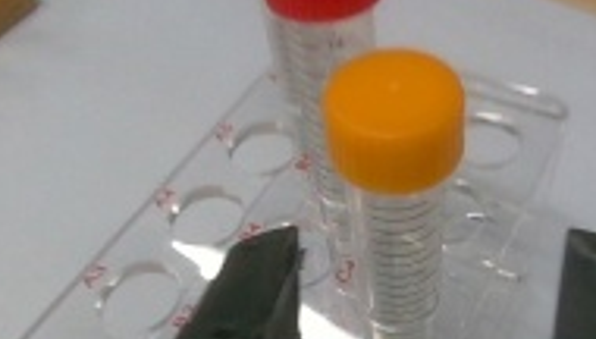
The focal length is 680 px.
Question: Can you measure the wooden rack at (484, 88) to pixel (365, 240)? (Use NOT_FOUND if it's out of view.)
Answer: NOT_FOUND

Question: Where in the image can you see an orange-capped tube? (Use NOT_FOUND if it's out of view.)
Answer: (396, 208)

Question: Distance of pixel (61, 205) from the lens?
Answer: The distance from the camera to pixel (61, 205) comes out to 26.3 centimeters.

